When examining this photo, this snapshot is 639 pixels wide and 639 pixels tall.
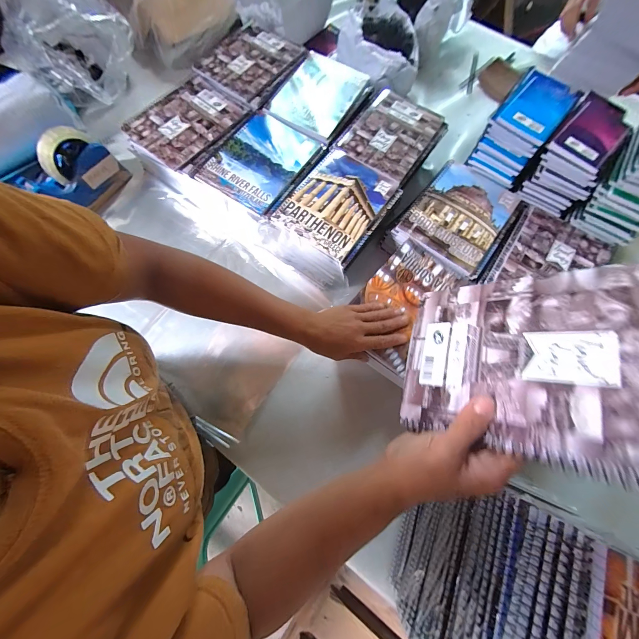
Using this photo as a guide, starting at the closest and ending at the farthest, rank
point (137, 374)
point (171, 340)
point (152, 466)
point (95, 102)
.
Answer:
point (152, 466) → point (137, 374) → point (171, 340) → point (95, 102)

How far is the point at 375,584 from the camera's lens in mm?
389

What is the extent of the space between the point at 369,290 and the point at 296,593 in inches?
14.30

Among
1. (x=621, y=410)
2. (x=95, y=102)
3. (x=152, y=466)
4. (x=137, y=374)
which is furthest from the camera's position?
(x=95, y=102)

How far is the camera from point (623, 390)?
0.539 feet

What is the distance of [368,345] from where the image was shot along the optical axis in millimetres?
381

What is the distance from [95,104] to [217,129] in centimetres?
31.1

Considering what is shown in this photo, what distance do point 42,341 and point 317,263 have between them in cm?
37.4

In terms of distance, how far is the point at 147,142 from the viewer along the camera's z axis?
499 mm

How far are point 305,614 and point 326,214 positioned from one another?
1253 mm

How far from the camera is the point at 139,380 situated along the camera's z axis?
260 mm

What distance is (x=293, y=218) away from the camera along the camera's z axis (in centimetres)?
46.6

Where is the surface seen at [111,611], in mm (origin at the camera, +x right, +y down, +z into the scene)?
(-123, 173, 160)

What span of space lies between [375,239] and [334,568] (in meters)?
0.49

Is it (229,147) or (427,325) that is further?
(229,147)

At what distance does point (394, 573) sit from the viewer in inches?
14.92

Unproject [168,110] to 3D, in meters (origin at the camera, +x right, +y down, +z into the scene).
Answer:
(-0.293, -0.405, 0.523)

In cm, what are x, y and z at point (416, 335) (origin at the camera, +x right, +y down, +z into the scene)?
(10.5, 1.7, 29.2)

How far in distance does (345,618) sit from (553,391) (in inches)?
45.22

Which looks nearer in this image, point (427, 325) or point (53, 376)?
point (53, 376)

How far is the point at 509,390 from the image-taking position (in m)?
0.21

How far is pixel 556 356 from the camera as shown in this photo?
0.20 meters

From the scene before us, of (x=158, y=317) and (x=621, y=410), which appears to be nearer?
(x=621, y=410)
